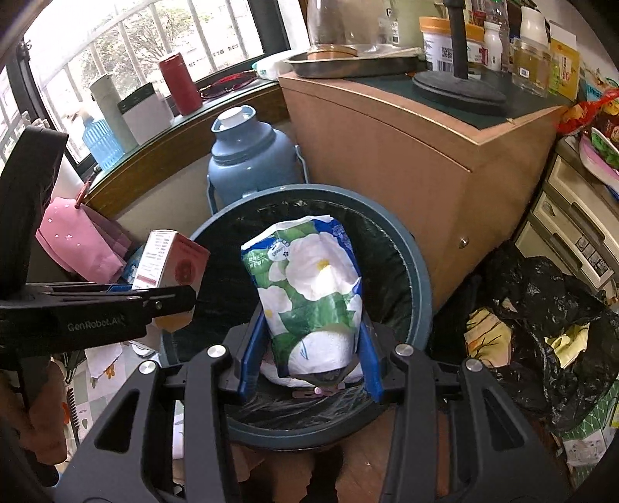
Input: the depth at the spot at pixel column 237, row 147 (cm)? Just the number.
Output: 30.7
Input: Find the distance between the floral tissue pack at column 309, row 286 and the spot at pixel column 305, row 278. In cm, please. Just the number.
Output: 0.4
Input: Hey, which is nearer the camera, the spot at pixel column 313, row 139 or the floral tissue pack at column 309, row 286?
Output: floral tissue pack at column 309, row 286
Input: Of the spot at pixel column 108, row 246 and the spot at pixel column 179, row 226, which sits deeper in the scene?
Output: spot at pixel column 179, row 226
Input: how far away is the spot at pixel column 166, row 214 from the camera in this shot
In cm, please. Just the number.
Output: 49.7
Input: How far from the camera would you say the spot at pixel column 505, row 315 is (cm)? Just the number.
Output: 31.6
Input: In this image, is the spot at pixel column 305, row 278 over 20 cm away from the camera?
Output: No
